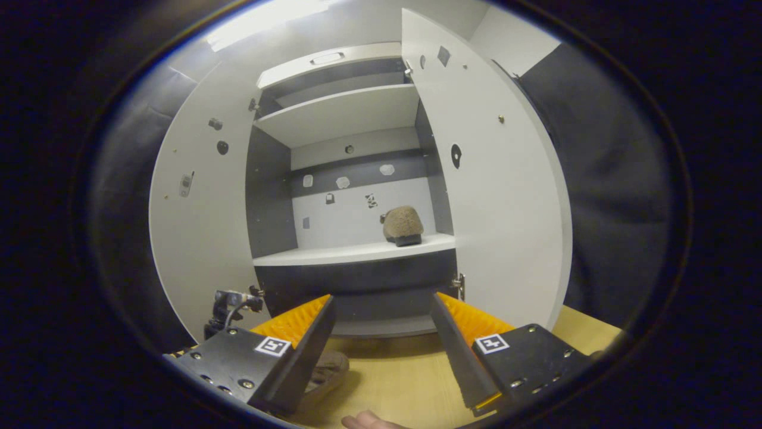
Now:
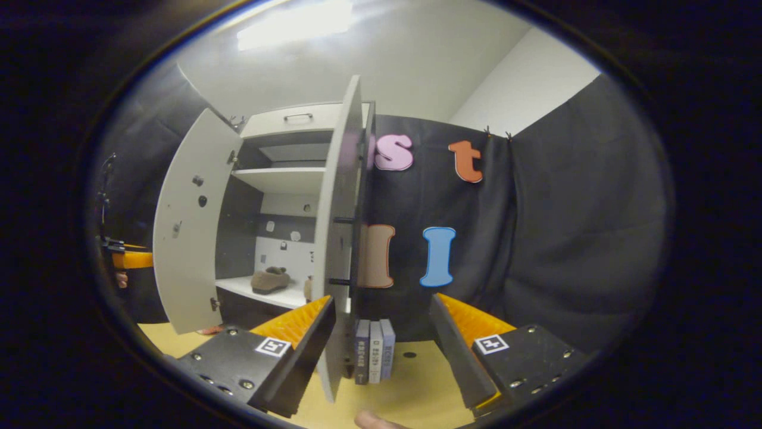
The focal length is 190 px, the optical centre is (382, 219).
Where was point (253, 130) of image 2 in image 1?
[272, 79]
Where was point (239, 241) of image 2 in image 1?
[272, 205]
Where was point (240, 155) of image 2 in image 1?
[261, 103]
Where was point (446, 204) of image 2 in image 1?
hidden
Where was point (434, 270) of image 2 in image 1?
hidden
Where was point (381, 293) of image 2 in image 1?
hidden
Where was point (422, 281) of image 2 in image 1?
hidden
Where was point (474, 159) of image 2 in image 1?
hidden
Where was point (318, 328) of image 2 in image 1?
on the gripper
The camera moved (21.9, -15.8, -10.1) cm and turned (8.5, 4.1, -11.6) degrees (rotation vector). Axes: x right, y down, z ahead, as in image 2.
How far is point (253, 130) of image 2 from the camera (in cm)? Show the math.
Match in image 1: (272, 79)
Lens distortion: too large to triangulate
Estimated depth: about 56.1 cm
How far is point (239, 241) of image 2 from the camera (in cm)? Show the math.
Match in image 1: (272, 205)
Lens distortion: too large to triangulate
Estimated depth: about 63.8 cm
